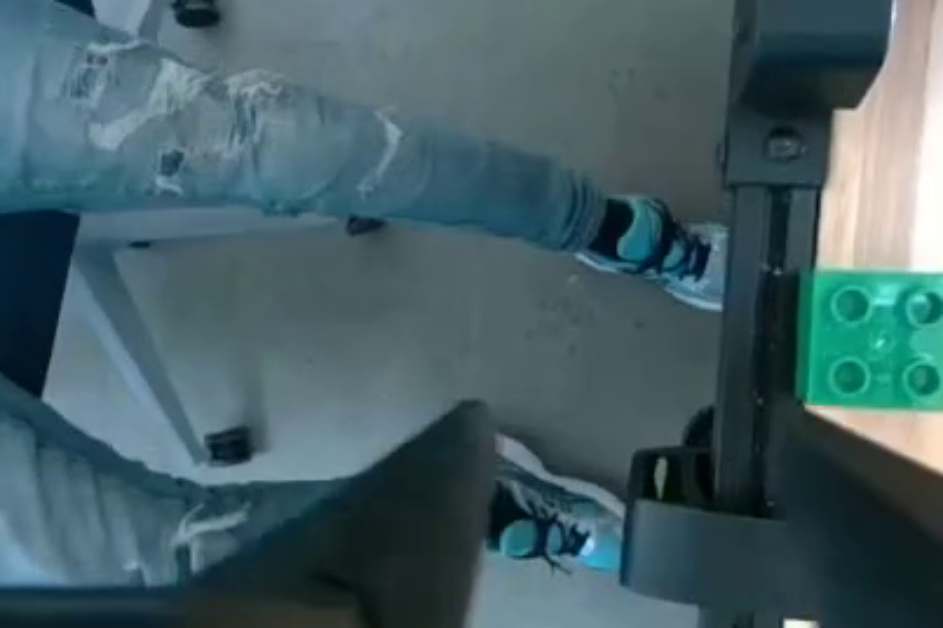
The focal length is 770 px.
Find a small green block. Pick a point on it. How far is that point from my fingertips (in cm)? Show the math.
Where the fingertips would meet: pixel (635, 437), depth: about 10.9 cm
Small green block: pixel (876, 312), depth: about 17.0 cm
Forward = object depth - fingertip depth = 17.0 - 10.9 = 6.1 cm
Right of the fingertips: about 6.0 cm
Down from the fingertips: about -1.7 cm
Total distance = sqrt(forward^2 + right^2 + down^2) = sqrt(6.1^2 + 6.0^2 + (-1.7)^2) = 8.7 cm
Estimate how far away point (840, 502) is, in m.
0.09
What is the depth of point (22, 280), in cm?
57.7
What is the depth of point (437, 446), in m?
0.09
